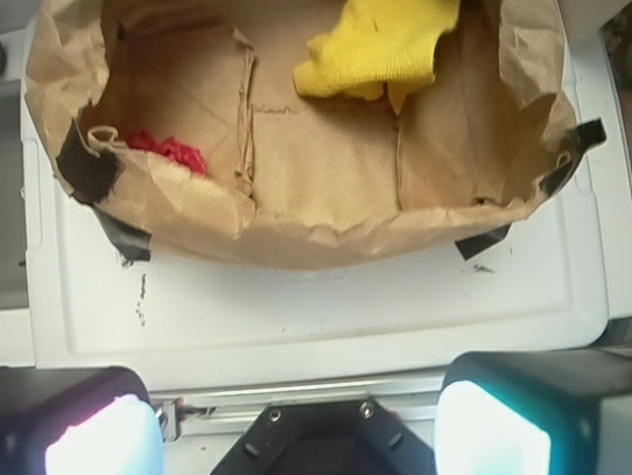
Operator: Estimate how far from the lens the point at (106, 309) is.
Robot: 0.258 metres
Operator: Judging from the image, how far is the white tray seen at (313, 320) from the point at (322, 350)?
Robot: 0.022 metres
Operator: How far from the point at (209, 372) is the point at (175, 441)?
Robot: 0.060 metres
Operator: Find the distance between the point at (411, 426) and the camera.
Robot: 0.259 metres
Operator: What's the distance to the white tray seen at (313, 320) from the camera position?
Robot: 0.264 metres
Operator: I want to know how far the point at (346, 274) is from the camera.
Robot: 0.269 metres
